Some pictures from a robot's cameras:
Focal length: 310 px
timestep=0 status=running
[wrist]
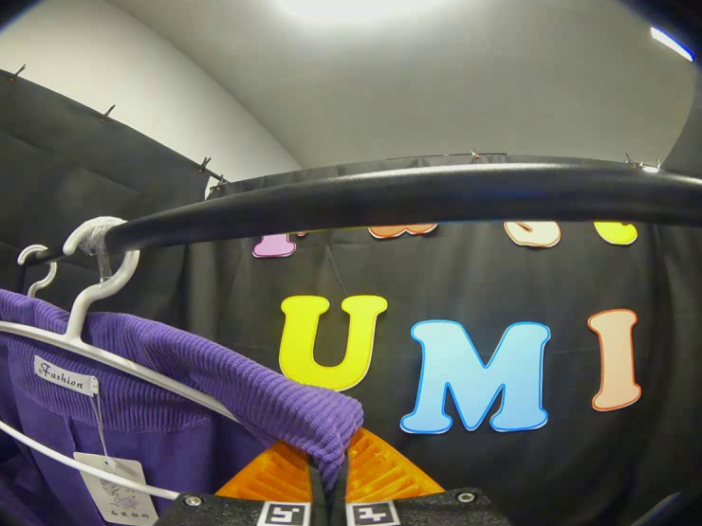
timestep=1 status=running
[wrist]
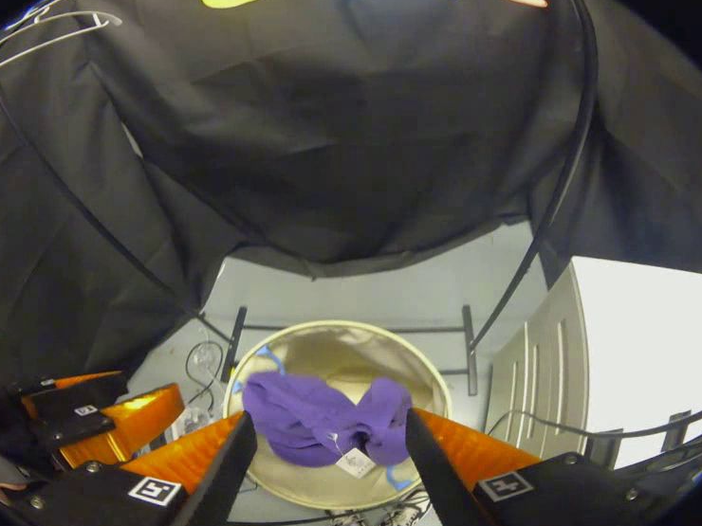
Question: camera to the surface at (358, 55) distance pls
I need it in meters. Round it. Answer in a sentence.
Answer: Along the camera's viewing axis, the surface at (358, 55) is 0.6 metres out.

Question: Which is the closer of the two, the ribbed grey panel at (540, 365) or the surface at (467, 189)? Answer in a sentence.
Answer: Of the ribbed grey panel at (540, 365) and the surface at (467, 189), the shallower in depth is the ribbed grey panel at (540, 365).

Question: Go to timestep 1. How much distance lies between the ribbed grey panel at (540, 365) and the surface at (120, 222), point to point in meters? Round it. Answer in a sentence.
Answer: The 3D distance between the ribbed grey panel at (540, 365) and the surface at (120, 222) comes to 1.4 metres.

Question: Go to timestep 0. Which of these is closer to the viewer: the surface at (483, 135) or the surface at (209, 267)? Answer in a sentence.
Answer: In the comparison between the surface at (483, 135) and the surface at (209, 267), the closer to the camera is the surface at (209, 267).

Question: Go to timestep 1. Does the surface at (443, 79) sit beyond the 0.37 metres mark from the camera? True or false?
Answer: true

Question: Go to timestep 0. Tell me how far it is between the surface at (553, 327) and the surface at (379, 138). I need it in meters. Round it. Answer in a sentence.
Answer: Measured in 3D, the distance from the surface at (553, 327) to the surface at (379, 138) is 2.3 metres.

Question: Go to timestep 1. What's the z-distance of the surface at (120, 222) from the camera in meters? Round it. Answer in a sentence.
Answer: The surface at (120, 222) has a depth from the camera of 0.9 metres.

